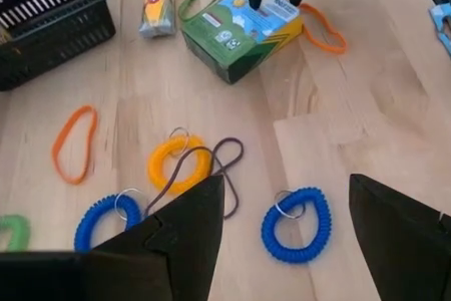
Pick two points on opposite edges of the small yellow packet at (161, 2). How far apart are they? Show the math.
True span ≈ 3.0 cm
Endpoints: (144, 2), (173, 2)
Apparent span = 173 - 144 = 29 px
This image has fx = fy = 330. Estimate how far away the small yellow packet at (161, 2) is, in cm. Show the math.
Depth = focal length × true span / apparent span = 330 × 3.0 / 29 = 34.1 cm
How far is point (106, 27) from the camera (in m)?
0.33
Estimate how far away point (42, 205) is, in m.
0.26
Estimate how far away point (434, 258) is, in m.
0.06
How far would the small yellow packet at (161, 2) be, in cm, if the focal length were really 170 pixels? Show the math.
Depth = focal length × true span / apparent span = 170 × 3.0 / 29 = 17.6 cm
